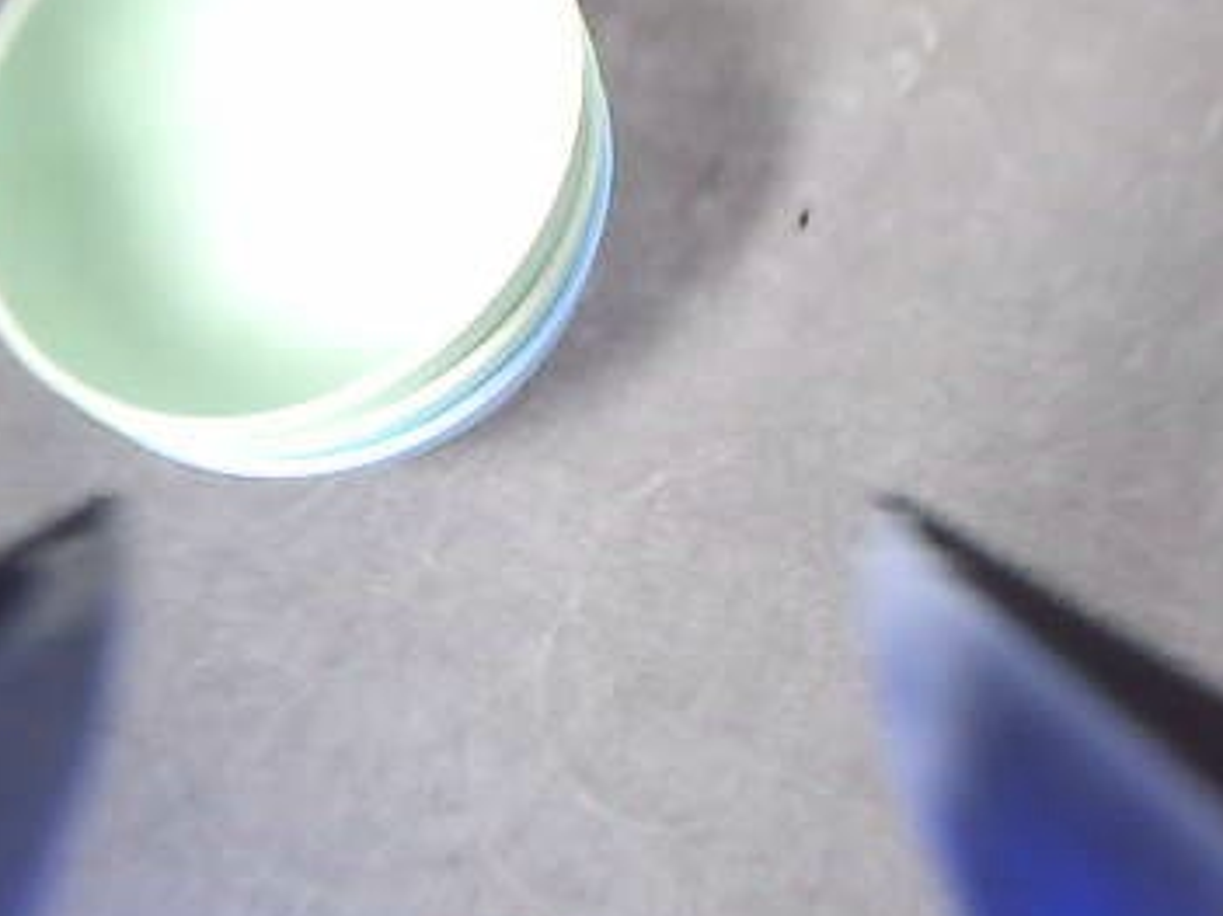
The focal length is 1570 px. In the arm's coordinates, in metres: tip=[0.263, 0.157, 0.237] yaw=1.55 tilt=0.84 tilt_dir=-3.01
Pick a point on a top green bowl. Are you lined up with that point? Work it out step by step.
Top green bowl: pixel (273, 130)
Going straight down, the gripper lands at: (657, 813)
Error right in the picture ≈ -0.087 m
Error up in the picture ≈ 0.155 m
Picture right, in the arm's axes = (cos(yaw), sin(yaw)) = (cos(1.55), sin(1.55)) = (0.021, 1.000)
Picture up, in the arm's axes = (-sin(yaw), cos(yaw)) = (-1.000, 0.021)
Move = error right × picture right + error up × picture up = -0.087 × (0.021, 1.000) + 0.155 × (-1.000, 0.021) = (-0.157, -0.084) m
Target = tip + move = (0.263, 0.157) + (-0.157, -0.084) = (0.106, 0.073) m
Length of the move = √((-0.157)² + (-0.084)²) = 0.178 m
Lined up (within 0.02 m)? 0.178 ≥ 0.02, so no
